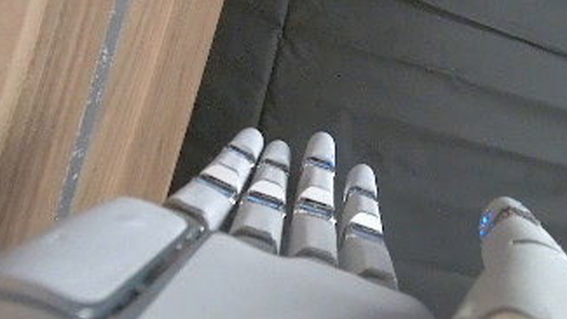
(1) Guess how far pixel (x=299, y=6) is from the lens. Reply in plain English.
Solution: Maybe 59.1 cm.
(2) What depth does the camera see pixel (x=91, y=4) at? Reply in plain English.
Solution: Roughly 26.5 cm.
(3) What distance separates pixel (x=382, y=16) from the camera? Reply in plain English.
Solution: 58.5 cm from the camera.
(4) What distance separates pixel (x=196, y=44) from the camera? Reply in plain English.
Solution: 48.5 cm or so.
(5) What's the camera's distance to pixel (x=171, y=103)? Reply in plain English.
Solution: Roughly 46.0 cm.
